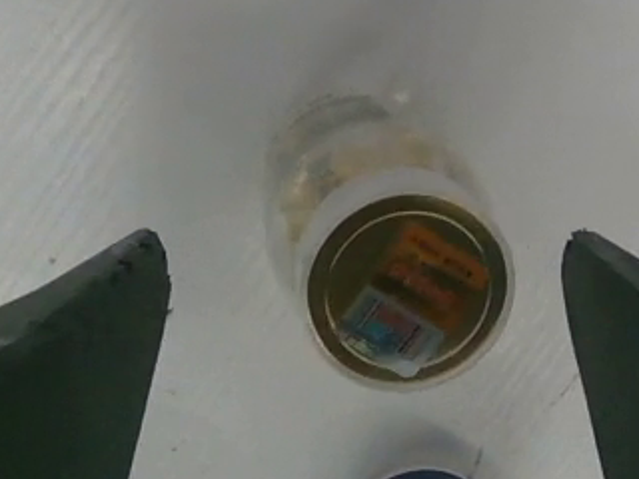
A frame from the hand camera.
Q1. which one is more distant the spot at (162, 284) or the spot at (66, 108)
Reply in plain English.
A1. Between the spot at (162, 284) and the spot at (66, 108), the greater distance from the camera belongs to the spot at (66, 108).

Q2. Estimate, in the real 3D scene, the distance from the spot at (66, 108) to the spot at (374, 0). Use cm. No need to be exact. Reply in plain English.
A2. Straight-line distance, the spot at (66, 108) to the spot at (374, 0): 9 cm.

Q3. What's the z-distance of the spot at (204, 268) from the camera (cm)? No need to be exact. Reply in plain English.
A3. In this image, the depth of the spot at (204, 268) is roughly 23 cm.

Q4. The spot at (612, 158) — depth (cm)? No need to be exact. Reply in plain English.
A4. The distance between the camera and the spot at (612, 158) comes out to 24 cm.

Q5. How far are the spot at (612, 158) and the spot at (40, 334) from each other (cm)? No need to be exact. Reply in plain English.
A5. The spot at (40, 334) lies at a distance from the spot at (612, 158) of about 19 cm.

